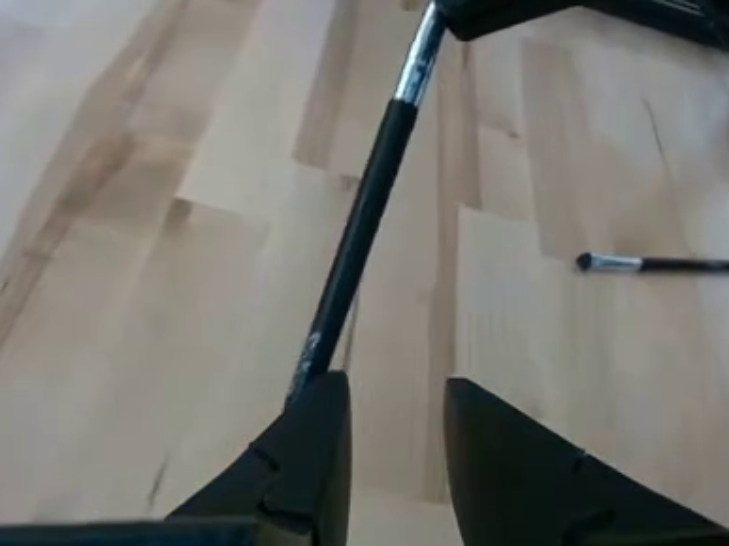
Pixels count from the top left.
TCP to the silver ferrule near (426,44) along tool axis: 1.2 in
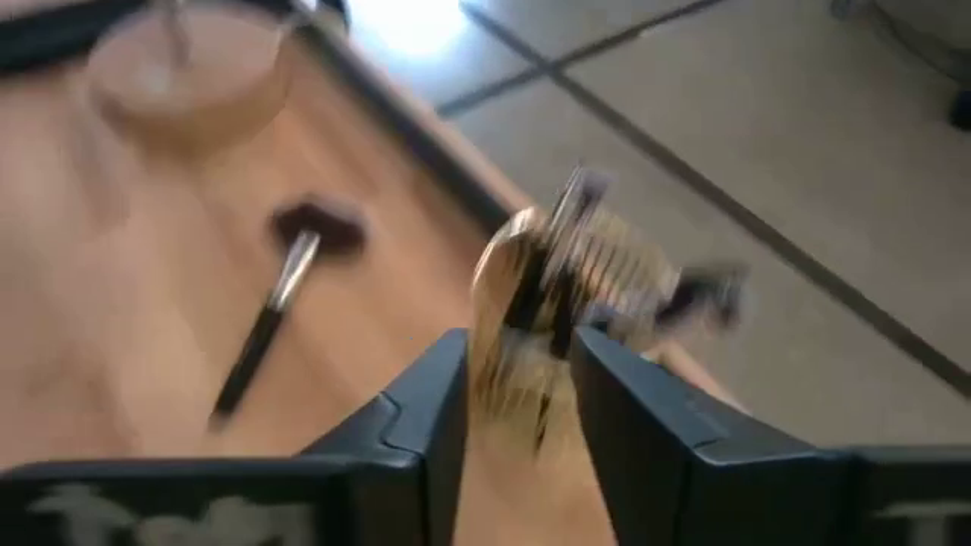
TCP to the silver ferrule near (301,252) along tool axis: 7.7 in
